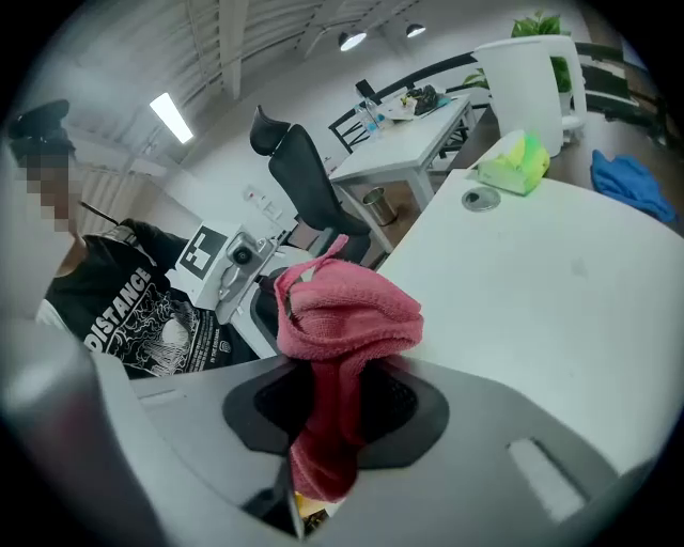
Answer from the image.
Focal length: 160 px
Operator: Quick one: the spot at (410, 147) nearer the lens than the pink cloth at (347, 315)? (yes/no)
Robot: no
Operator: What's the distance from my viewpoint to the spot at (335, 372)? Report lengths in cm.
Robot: 8 cm
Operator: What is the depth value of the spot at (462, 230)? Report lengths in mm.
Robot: 211 mm
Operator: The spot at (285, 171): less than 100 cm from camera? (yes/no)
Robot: yes
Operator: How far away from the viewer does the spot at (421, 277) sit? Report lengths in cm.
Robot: 22 cm
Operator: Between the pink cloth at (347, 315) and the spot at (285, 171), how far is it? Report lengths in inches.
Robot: 35 in
